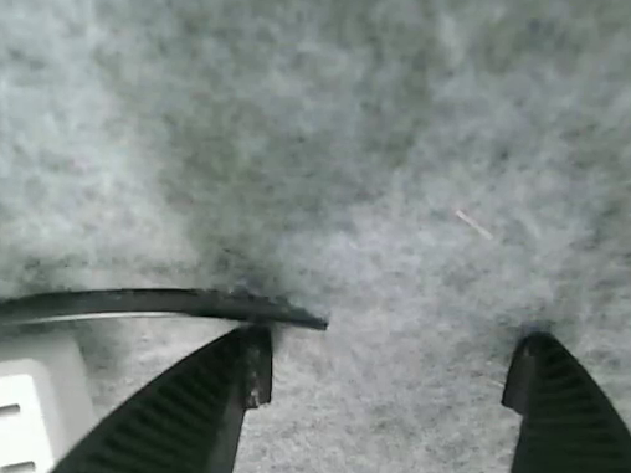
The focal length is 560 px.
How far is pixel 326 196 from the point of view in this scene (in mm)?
98

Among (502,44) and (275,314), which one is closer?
(502,44)

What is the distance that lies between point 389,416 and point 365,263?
0.053 m

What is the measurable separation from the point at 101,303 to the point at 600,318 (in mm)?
104

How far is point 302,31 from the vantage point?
7.8cm

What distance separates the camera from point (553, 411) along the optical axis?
9.6cm

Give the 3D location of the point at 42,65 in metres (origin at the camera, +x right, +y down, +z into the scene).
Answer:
(-0.040, -0.025, 0.083)

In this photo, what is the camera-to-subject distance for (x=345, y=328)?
0.121 m

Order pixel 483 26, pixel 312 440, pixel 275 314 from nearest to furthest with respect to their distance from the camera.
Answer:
pixel 483 26 → pixel 275 314 → pixel 312 440

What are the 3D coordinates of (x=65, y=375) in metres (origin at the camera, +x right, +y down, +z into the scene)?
(-0.055, 0.030, 0.124)

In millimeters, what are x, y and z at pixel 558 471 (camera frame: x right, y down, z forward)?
(36, 35, 83)

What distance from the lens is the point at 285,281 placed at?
0.112 m

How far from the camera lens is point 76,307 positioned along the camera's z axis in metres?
0.114

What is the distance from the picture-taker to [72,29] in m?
0.080

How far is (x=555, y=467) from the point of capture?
8.4 centimetres

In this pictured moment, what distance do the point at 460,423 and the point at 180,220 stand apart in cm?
9.0

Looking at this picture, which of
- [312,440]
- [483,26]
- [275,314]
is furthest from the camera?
[312,440]

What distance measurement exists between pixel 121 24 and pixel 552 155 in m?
0.068

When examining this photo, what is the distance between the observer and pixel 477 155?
9.1 cm

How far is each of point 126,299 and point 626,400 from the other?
4.75 inches

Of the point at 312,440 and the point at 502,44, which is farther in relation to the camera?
the point at 312,440

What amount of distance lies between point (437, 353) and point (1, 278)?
0.303 ft

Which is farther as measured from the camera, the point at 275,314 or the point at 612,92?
the point at 275,314
